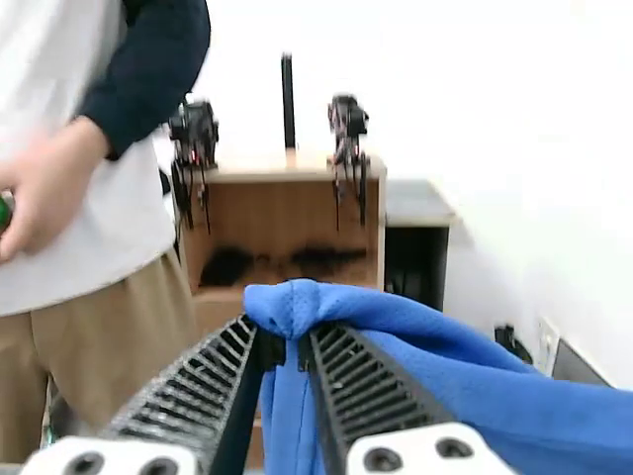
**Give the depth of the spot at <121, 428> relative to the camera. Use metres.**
0.080 metres.

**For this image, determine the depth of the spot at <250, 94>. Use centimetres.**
139.3 centimetres.

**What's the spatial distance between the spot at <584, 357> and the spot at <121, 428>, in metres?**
1.322 metres.

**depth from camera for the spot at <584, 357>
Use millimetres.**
1139 millimetres.

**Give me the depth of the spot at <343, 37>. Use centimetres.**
130.1 centimetres.

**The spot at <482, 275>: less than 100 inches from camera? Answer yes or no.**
Yes.

